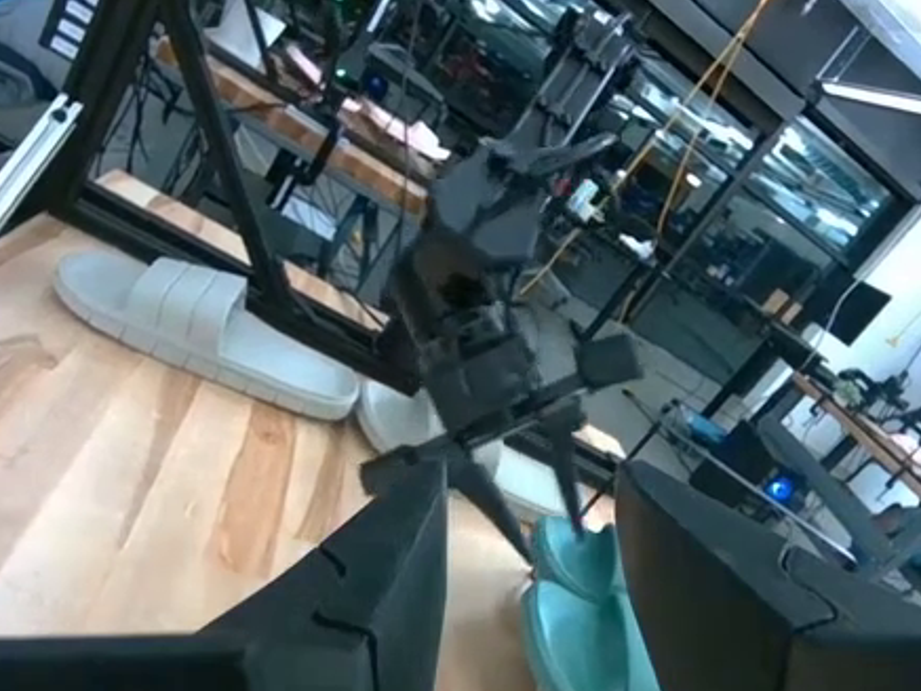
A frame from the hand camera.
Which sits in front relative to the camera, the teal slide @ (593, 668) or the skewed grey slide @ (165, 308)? teal slide
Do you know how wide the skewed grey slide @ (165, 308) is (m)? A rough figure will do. 0.08
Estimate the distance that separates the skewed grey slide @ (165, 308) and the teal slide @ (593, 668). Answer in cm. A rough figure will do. 40
